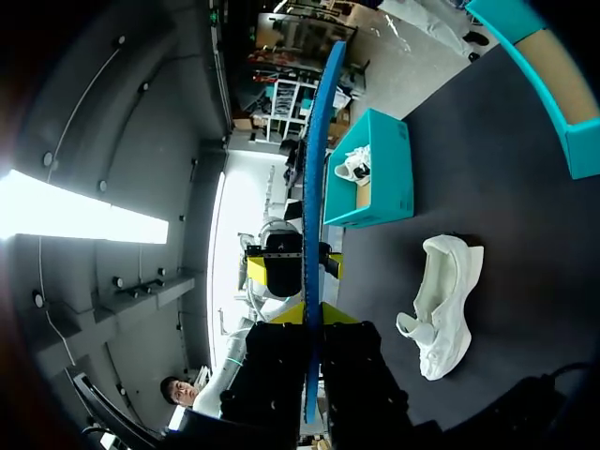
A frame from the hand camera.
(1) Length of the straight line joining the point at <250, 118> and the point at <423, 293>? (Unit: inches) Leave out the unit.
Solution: 190.4
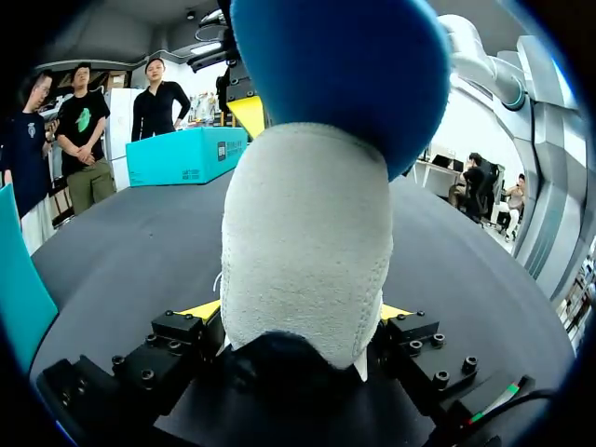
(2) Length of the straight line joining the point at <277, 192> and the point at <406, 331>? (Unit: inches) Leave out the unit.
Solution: 2.8
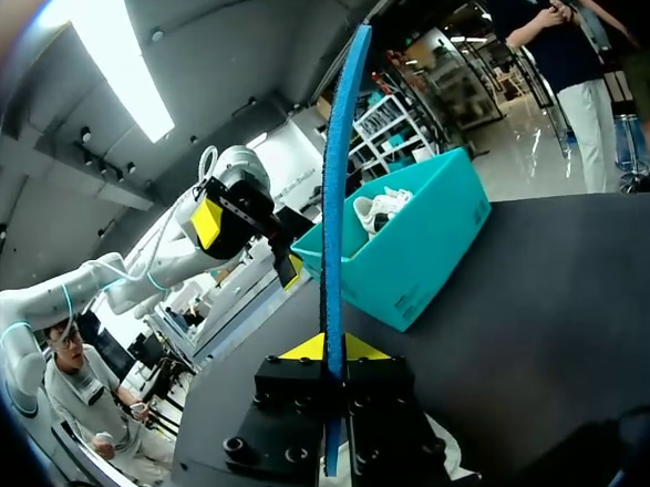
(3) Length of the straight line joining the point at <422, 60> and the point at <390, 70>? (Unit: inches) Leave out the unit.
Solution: 76.9
